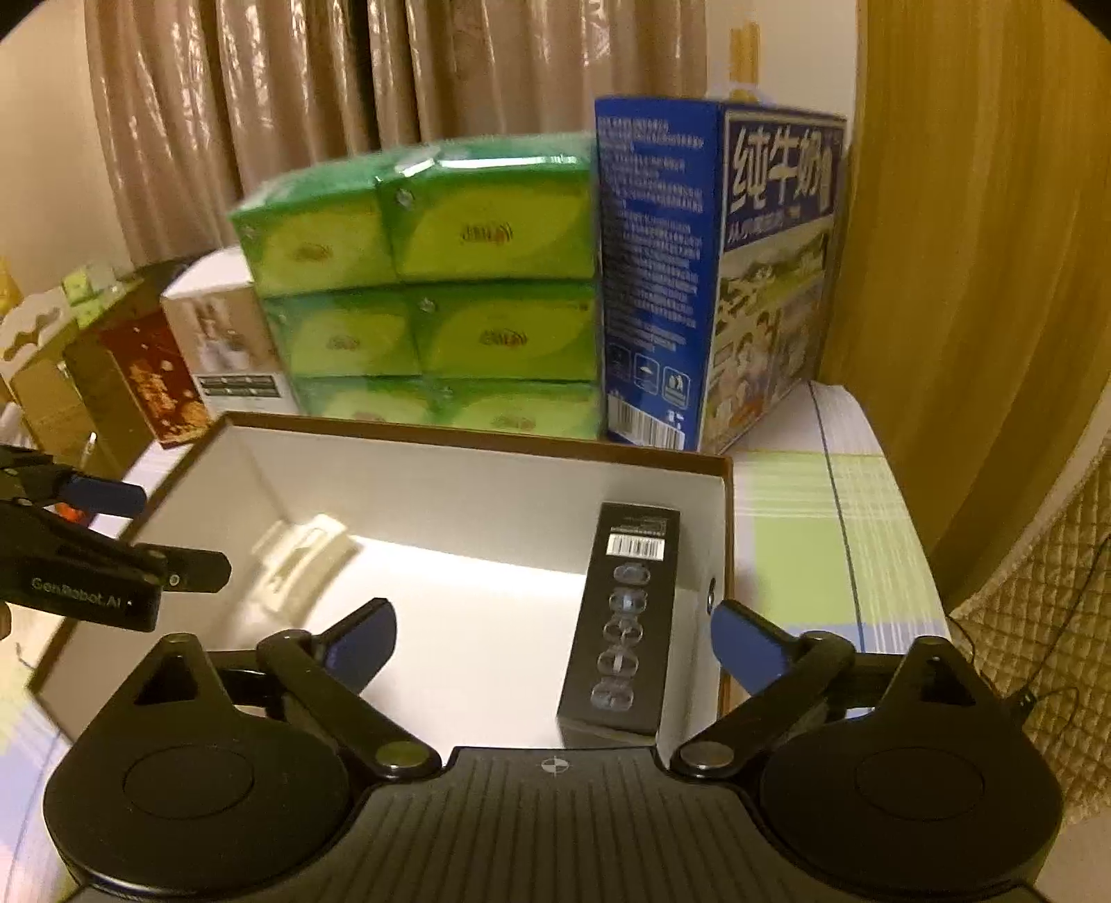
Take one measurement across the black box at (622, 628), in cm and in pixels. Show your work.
Physical size ≈ 4.1 cm
Opposite edges: (577, 622), (671, 635)
Size in the image = √((671 - 577)² + (635 - 622)²) = 95 px
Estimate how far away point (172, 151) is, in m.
0.940
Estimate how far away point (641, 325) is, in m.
0.321
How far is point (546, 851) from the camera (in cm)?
4.1
